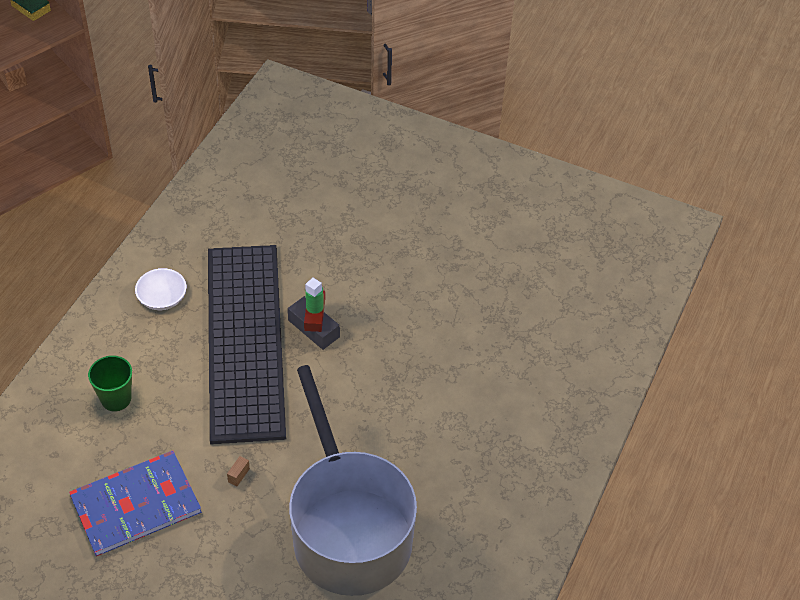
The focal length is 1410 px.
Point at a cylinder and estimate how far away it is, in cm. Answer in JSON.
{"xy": [314, 302], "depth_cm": 248.5}
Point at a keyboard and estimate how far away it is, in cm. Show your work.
Location: (245, 346)
Edges: (209, 346), (280, 342)
Size in the image = √((280 - 209)² + (346 - 342)²) = 71 px
Actual size ≈ 12.7 cm
Distance = focal length × actual size / size in the image = 1410 × 12.7 / 71 = 252.2 cm
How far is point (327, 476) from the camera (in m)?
2.300
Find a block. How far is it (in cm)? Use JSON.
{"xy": [317, 337], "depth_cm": 252.3}
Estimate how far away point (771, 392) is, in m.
3.447
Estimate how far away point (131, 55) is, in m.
4.147
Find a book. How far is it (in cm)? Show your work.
Location: (135, 502)
Edges: (82, 524), (187, 480)
Size in the image = √((187 - 82)² + (524 - 480)²) = 114 px
Actual size ≈ 18.3 cm
Distance = focal length × actual size / size in the image = 1410 × 18.3 / 114 = 226.3 cm
